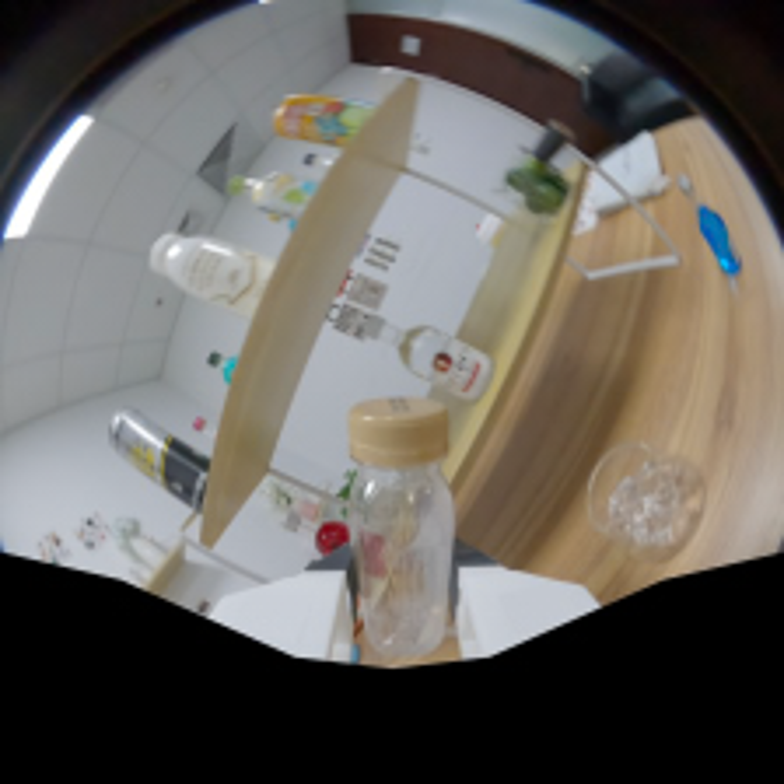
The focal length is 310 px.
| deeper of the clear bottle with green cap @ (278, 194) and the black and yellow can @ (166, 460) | the black and yellow can |
